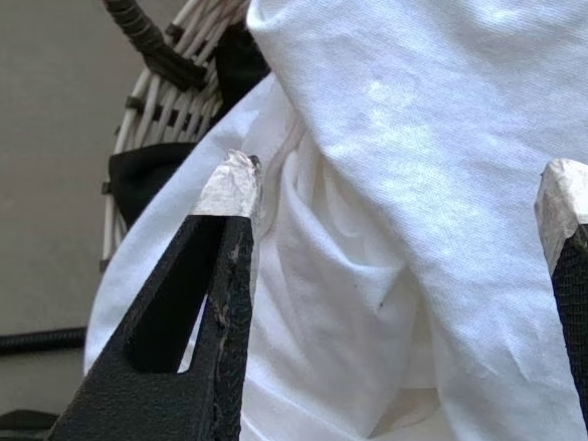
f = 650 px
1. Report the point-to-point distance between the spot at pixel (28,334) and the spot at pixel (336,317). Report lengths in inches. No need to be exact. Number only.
24
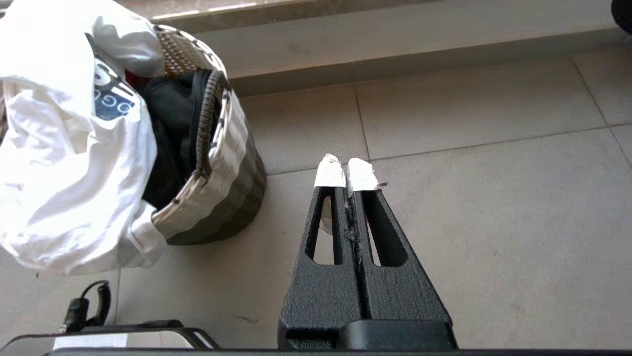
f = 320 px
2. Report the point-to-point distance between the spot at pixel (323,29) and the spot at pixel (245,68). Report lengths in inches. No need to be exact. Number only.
8
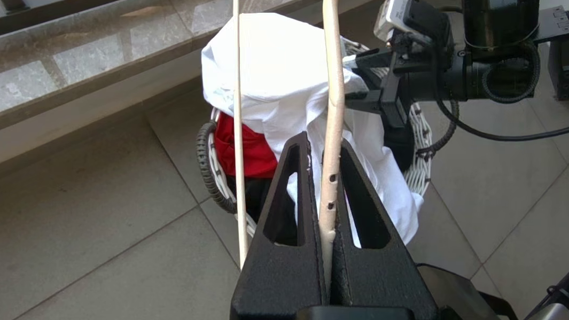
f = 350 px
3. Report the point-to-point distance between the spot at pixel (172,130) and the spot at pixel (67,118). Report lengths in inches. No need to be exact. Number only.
9
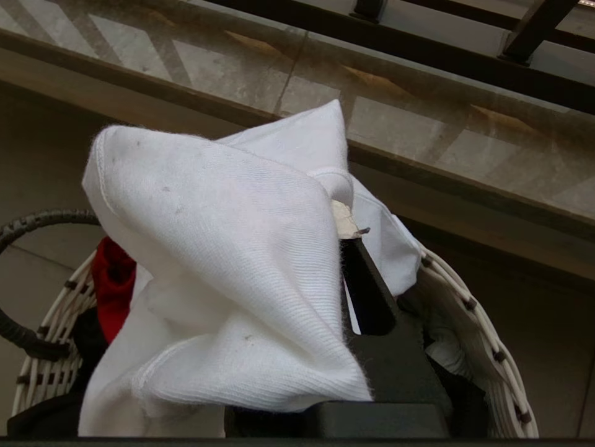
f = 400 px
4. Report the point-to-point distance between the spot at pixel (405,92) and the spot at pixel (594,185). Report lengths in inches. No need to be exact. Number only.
7
